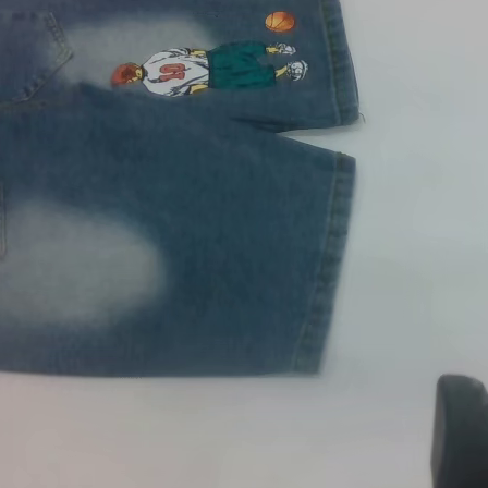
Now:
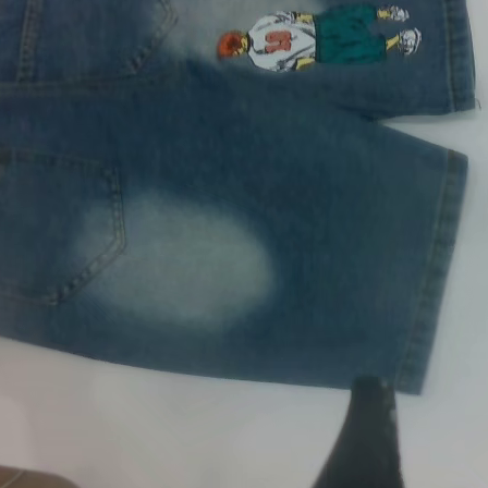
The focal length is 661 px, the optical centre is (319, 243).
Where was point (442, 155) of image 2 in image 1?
[331, 157]
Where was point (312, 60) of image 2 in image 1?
[205, 86]
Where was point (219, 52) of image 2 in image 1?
[113, 81]
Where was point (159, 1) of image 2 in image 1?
[55, 40]
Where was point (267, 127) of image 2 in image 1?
[160, 141]
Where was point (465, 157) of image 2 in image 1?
[353, 159]
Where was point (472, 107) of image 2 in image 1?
[356, 119]
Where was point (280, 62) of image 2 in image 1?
[174, 88]
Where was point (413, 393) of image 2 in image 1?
[311, 371]
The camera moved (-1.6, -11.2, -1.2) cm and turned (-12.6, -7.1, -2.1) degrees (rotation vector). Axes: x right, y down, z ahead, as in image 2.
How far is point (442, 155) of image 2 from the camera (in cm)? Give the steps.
In image 1: (331, 157)
Lens distortion: small
Corrected for the turn = (331, 157) rotated by (12.6, 7.1, 2.1) degrees = (423, 2)
Disparity in y = 2 - 155 = -153 px
Pixels from centre = 2 - 243 = -241 px
Depth = (focal length * move down - pixels from centre * move ahead) / disparity = (661 * (-11.2) - (-241) * (-1.2)) / (-153) = (-7403.2 - 289.2) / (-153) = -7692.4 / (-153) = 50.3 cm
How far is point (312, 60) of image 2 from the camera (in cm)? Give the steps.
In image 1: (205, 86)
Lens distortion: small
Corrected for the turn = (205, 86) rotated by (12.6, 7.1, 2.1) degrees = (291, -78)
Disparity in y = -78 - 60 = -138 px
Pixels from centre = -78 - 243 = -321 px
Depth = (focal length * move down - pixels from centre * move ahead) / disparity = (661 * (-11.2) - (-321) * (-1.2)) / (-138) = (-7403.2 - 385.2) / (-138) = -7788.4 / (-138) = 56.4 cm
